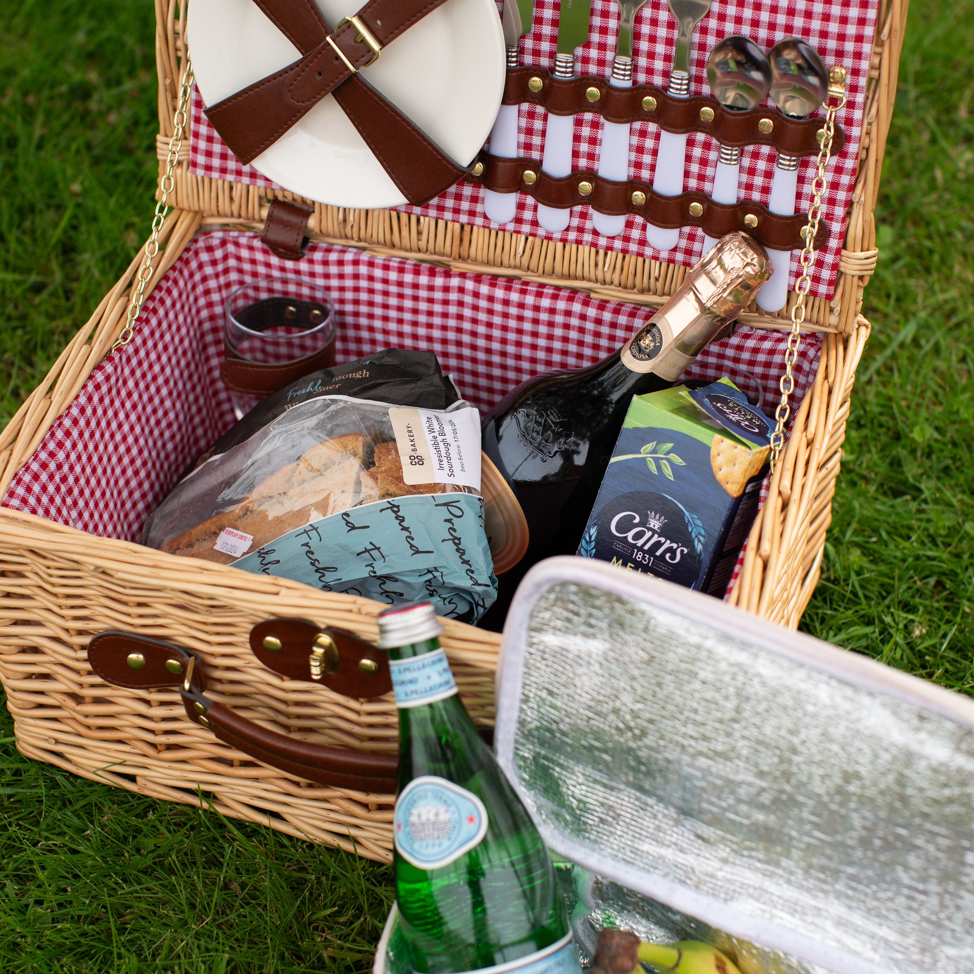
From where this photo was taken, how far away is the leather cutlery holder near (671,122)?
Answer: 90.8 centimetres
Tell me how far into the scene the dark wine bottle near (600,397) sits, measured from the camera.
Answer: 93.7 centimetres
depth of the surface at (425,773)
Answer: 71.0 centimetres
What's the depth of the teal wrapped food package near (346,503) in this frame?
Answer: 85.5 centimetres
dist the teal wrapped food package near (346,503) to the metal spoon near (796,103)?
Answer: 37.3 centimetres
